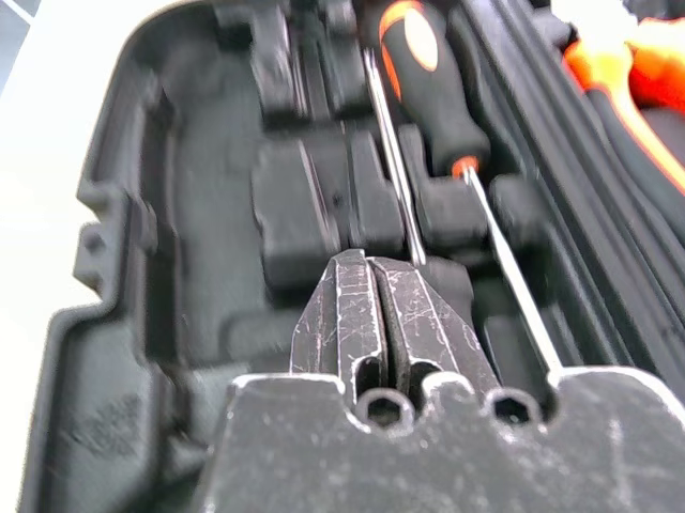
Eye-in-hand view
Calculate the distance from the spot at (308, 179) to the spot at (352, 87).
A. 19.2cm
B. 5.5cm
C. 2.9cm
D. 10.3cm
B. 5.5cm
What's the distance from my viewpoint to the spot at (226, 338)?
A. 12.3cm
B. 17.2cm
A. 12.3cm
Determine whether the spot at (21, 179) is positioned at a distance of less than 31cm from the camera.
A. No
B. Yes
B. Yes
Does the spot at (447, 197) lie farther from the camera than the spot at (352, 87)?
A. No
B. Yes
A. No
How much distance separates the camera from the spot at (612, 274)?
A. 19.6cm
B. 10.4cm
B. 10.4cm
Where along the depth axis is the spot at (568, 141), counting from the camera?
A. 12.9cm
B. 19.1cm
A. 12.9cm
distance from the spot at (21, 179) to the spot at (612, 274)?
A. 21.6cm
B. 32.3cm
A. 21.6cm
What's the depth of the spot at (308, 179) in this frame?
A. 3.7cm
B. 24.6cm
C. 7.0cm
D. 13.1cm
D. 13.1cm
